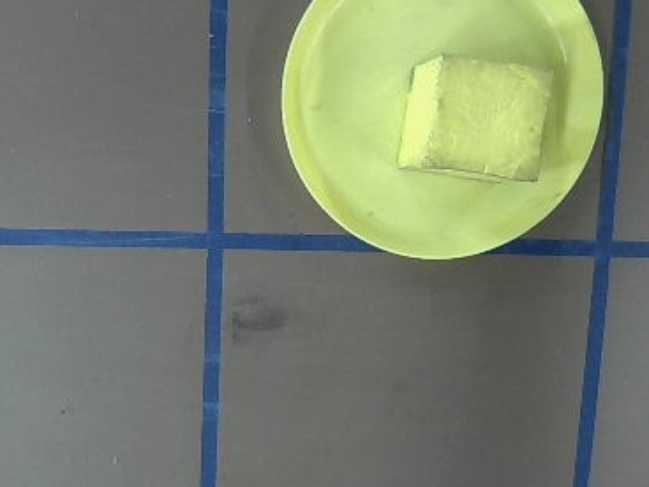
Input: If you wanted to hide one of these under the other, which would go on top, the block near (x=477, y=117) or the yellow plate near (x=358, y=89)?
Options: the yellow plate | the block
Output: the yellow plate
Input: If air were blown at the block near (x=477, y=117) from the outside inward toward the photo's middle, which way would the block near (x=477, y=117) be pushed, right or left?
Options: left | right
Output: left
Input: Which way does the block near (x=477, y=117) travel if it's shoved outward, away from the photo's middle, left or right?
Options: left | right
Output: right
